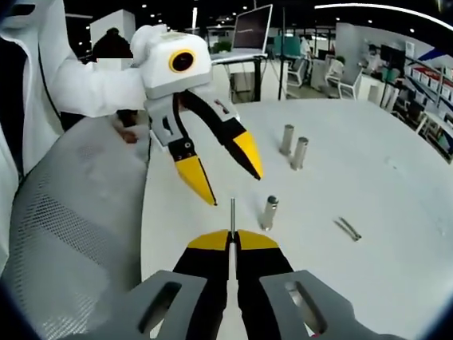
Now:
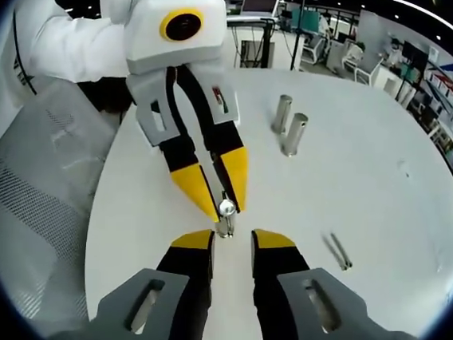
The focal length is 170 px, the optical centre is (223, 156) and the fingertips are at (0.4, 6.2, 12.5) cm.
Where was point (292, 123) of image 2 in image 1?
[297, 146]
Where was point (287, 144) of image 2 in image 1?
[294, 161]
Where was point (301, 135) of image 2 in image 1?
[304, 153]
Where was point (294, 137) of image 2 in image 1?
[299, 156]
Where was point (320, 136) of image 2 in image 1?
[320, 152]
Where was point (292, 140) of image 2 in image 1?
[298, 158]
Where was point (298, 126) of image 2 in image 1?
[301, 146]
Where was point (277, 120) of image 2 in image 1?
[283, 145]
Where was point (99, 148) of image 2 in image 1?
[134, 180]
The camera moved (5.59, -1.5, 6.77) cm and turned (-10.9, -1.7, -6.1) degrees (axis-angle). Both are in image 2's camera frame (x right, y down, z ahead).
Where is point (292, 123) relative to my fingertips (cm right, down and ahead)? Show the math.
In image 1: (297, 146)
Lens distortion: too large to triangulate
Depth by eye ≈ 20.5 cm
Right of the camera ≈ 8.9 cm
Down from the camera ≈ -4.3 cm
From the fingertips = (right, down, depth) - fingertips = (8.9, -4.3, 20.5) - (0.4, 6.2, 12.5) = (8.5, -10.5, 8.0) cm
Between the fingers? no
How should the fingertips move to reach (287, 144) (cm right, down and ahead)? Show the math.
In image 1: (294, 161)
Lens distortion: too large to triangulate
Depth by eye ≈ 22.8 cm
Right of the camera ≈ 9.1 cm
Down from the camera ≈ -1.8 cm
From the fingertips = (right, down, depth) - fingertips = (9.1, -1.8, 22.8) - (0.4, 6.2, 12.5) = (8.7, -8.0, 10.3) cm
Between the fingers? no
